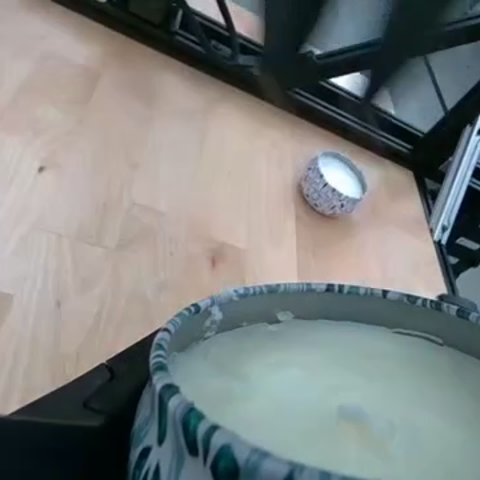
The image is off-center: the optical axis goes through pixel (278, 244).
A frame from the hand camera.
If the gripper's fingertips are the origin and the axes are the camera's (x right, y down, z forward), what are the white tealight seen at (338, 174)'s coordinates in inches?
(1.8, -3.3, 11.5)

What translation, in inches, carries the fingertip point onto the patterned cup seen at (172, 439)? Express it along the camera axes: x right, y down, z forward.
(-1.0, 0.3, -2.0)

